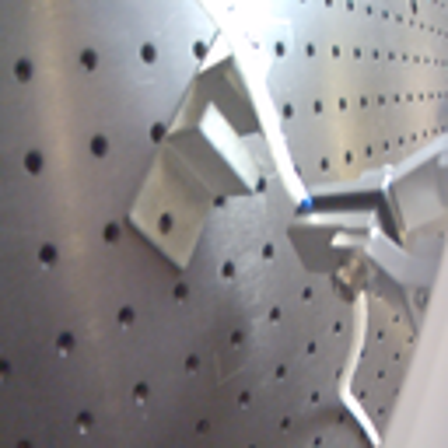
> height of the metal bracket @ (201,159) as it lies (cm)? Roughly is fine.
3 cm.
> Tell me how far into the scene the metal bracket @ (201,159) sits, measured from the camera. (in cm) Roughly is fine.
13 cm.
